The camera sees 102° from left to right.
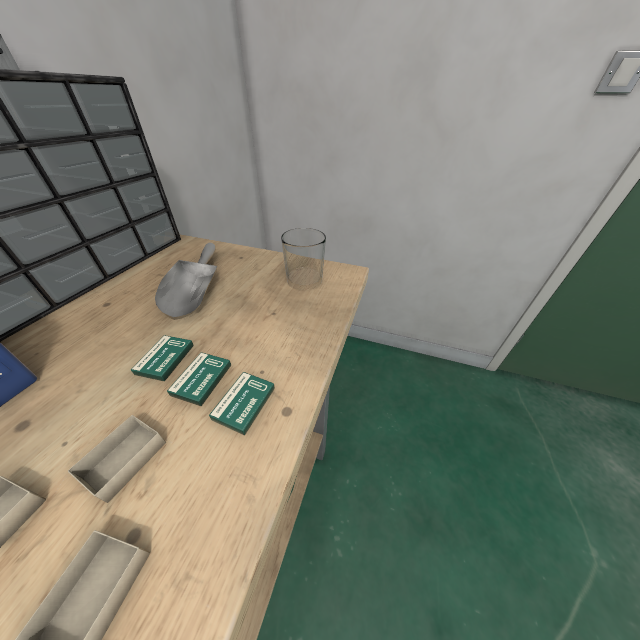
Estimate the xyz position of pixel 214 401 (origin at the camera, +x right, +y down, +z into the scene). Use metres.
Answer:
(-0.128, 0.099, 0.313)

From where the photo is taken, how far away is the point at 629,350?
1184 mm

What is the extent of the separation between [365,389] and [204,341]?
1126 mm

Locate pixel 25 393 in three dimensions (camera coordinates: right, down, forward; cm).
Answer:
(-36.3, 9.0, 31.7)

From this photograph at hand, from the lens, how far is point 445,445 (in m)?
1.162

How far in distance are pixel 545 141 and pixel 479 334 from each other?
33.82 inches

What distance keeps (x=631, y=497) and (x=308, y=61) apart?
2069 mm

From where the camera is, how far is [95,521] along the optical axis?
22.4 centimetres

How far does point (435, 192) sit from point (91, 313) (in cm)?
115.9

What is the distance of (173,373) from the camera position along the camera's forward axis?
1.125 ft

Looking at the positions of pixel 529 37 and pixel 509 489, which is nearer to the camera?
pixel 529 37

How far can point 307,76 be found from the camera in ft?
3.084

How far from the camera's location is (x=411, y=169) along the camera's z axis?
3.332 feet

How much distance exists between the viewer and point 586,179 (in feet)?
2.871

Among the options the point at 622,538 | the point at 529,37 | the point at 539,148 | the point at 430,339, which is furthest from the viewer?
the point at 430,339

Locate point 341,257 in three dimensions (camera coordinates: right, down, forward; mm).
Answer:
(113, -329, 1355)

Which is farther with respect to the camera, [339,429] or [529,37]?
[339,429]

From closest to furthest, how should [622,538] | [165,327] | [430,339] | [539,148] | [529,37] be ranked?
1. [165,327]
2. [529,37]
3. [539,148]
4. [622,538]
5. [430,339]

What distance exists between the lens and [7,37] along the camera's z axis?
44.1 cm

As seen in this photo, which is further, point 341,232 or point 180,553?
point 341,232

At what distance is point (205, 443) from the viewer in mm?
275

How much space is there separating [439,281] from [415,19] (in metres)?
0.919

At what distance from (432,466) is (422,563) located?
330 mm
